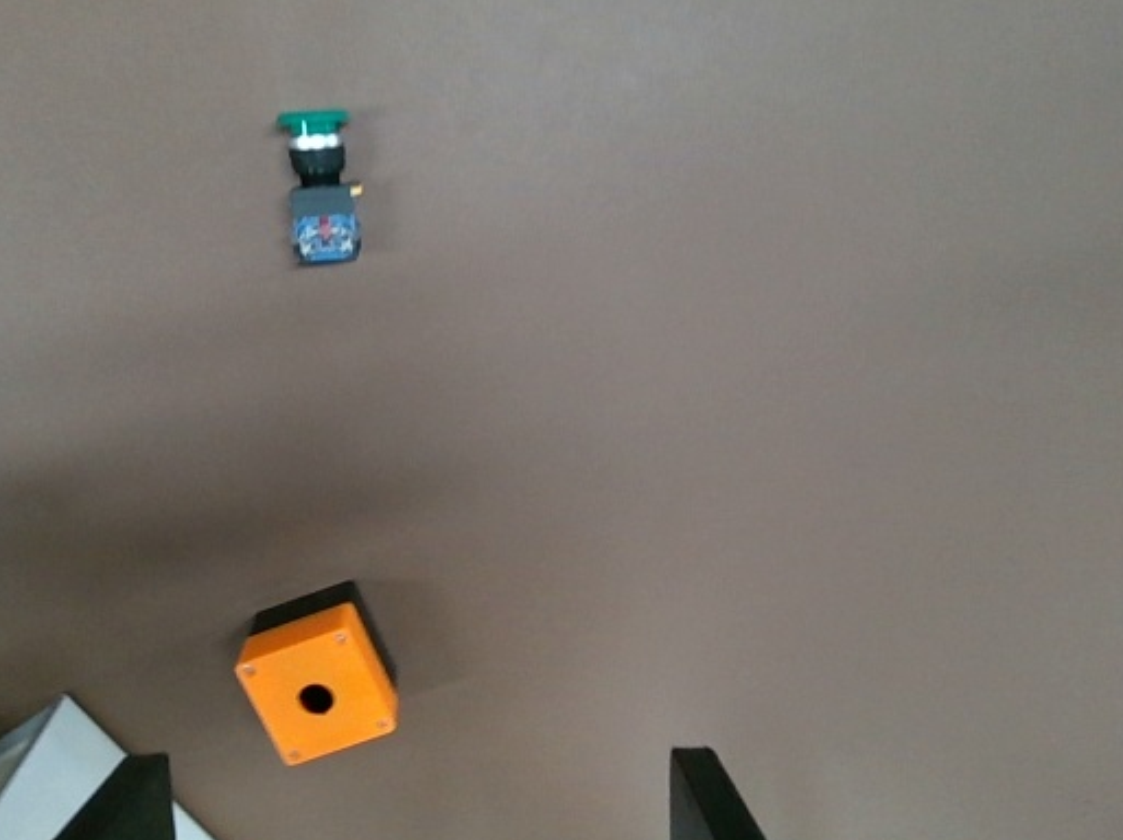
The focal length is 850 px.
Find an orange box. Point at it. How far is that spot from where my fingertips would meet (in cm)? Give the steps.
Where the fingertips would meet: pixel (421, 764), depth ≈ 16.4 cm
Orange box: pixel (314, 670), depth ≈ 50.1 cm
Forward = object depth - fingertip depth = 50.1 - 16.4 = 33.7 cm
Right of the fingertips ≈ -8.6 cm
Down from the fingertips ≈ 6.7 cm
Straight-line distance = √(forward² + right² + down²) = √(33.7² + (-8.6)² + 6.7²) = 35.4 cm
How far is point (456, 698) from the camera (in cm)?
58.8
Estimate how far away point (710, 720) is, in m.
0.607
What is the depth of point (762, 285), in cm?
50.5
